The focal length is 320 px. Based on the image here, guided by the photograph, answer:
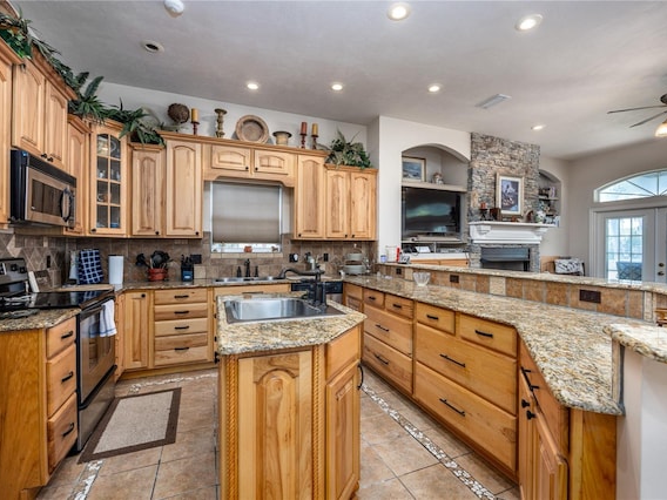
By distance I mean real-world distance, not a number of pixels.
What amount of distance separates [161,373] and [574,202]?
7.76m

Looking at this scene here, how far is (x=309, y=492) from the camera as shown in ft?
4.26

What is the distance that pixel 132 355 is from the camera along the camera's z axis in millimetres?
3096

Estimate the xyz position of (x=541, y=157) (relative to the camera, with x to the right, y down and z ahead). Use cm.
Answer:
(420, -185, 634)

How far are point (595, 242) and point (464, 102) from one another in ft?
14.9

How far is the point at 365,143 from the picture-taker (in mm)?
4745

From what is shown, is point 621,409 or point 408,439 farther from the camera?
point 408,439

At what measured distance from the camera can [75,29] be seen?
2.68 m

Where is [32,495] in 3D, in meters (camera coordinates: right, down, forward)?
(-1.52, 1.25, 1.68)

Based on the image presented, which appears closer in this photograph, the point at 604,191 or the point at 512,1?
the point at 512,1

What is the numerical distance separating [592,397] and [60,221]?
3.10 meters

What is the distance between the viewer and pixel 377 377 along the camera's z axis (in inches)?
125

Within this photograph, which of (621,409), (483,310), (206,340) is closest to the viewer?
(621,409)

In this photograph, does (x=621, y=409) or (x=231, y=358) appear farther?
(x=231, y=358)

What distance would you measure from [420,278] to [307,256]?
5.65 ft

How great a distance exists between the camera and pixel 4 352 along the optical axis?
160 centimetres

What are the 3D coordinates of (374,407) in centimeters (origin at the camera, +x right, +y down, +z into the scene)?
(33, 127, 257)

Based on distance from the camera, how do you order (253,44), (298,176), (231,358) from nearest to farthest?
(231,358)
(253,44)
(298,176)

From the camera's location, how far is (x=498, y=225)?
206 inches

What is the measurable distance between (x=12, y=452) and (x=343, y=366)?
1673mm

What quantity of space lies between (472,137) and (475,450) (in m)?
4.48

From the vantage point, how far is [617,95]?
365 centimetres

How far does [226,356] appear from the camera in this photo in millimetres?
1230
